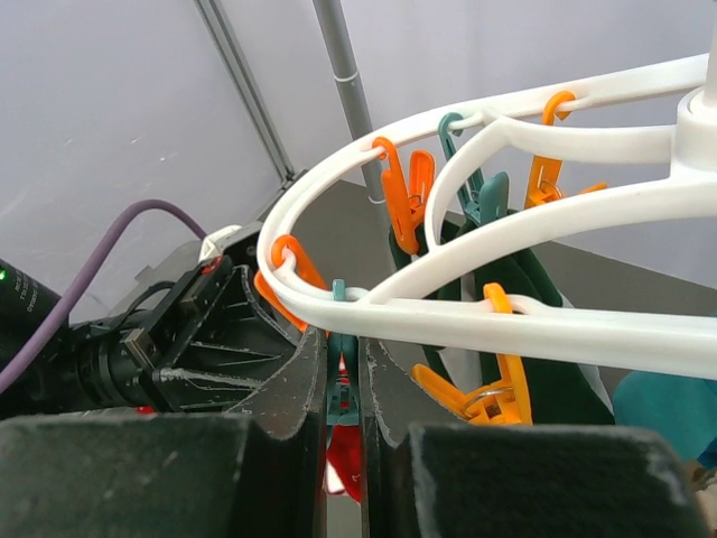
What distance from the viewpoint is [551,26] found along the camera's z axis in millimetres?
450

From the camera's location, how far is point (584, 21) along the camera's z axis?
16.96 inches

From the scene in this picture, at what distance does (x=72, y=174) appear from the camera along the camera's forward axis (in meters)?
0.65

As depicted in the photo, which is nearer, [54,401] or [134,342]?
[134,342]

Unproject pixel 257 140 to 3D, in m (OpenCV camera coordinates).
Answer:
(-0.206, -0.268, 0.890)

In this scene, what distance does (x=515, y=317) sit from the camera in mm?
110

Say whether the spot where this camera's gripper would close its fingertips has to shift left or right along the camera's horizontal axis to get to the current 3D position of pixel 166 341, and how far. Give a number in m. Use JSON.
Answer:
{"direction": "left", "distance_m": 0.094}

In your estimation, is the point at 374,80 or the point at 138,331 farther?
the point at 374,80

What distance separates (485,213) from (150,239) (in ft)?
2.42

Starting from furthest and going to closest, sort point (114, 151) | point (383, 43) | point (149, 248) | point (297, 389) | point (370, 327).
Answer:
point (149, 248) > point (114, 151) > point (383, 43) > point (370, 327) > point (297, 389)

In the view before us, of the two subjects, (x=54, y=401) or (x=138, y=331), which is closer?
(x=138, y=331)

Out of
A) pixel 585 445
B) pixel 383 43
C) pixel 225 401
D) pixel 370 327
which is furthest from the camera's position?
pixel 383 43

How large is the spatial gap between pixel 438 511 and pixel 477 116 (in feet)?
0.65

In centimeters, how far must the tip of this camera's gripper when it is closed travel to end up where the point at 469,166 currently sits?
8.4

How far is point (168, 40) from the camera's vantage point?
2.244ft

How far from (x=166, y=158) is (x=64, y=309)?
591mm

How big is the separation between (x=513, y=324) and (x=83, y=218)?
0.75 metres

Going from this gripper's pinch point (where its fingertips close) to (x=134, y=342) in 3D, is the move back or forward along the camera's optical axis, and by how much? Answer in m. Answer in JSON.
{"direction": "forward", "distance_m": 0.057}

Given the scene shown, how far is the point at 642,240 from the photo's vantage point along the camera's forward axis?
60.9 centimetres

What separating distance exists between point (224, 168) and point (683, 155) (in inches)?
32.74

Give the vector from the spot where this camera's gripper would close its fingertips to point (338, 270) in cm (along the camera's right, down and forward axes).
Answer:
(-3.1, -2.4, 62.5)

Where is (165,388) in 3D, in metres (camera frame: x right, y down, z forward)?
(-0.091, 0.055, 0.207)

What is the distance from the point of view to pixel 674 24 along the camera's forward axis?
15.56 inches

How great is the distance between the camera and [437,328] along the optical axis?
120mm

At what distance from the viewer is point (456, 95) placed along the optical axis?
1.896ft

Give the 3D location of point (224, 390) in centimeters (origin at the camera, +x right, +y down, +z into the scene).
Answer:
(-6.2, 5.5, 20.3)

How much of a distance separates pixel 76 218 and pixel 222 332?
57.6 centimetres
